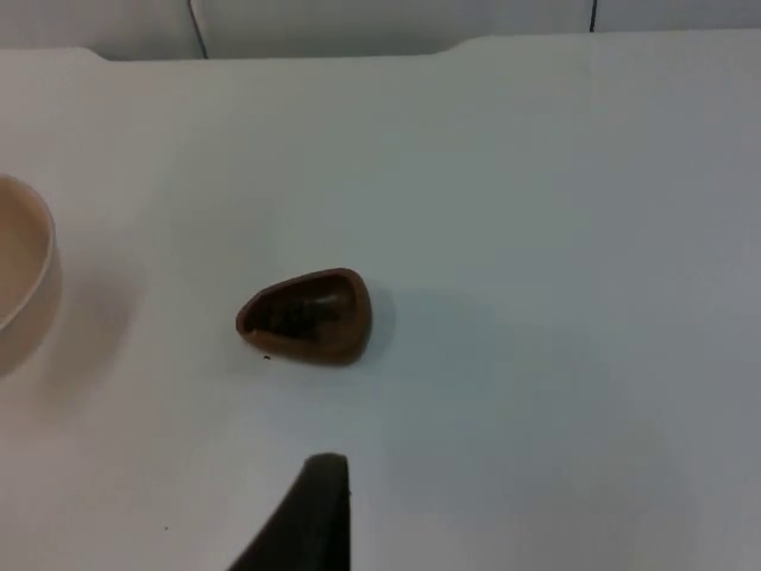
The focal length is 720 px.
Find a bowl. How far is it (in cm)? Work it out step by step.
Position in the image: (30, 267)
Endpoints: (30, 187), (30, 355)
Apparent span = 355 − 187 = 168 px
True span ≈ 10.2 cm
Depth = focal length × true span ÷ apparent span = 720 × 10.2 ÷ 168 = 43.7 cm
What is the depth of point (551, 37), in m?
0.712
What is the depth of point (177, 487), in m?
0.449
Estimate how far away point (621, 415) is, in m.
0.447
